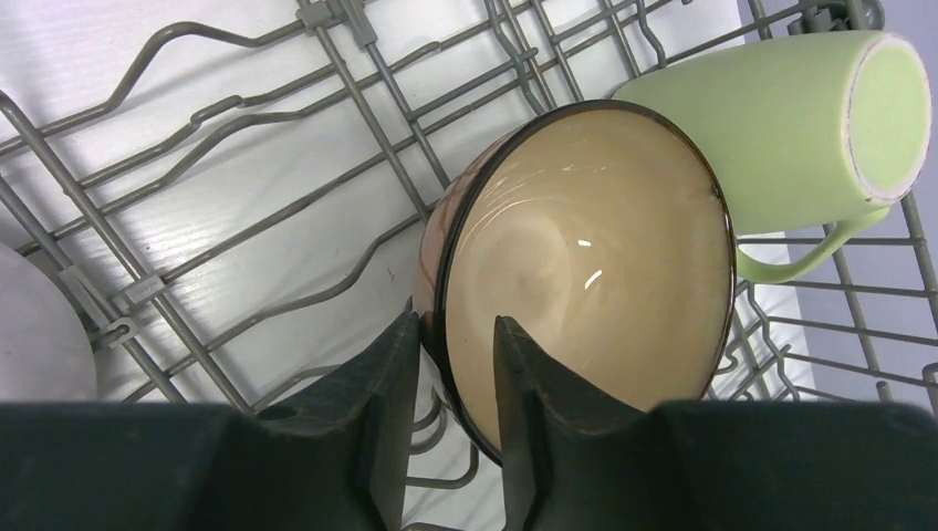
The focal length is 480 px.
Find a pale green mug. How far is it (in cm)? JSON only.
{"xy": [796, 122], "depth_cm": 14.9}
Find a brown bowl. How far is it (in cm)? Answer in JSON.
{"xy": [597, 243], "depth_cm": 18.9}
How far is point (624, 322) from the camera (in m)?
0.190
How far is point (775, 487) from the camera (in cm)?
3.0
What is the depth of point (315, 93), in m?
0.188
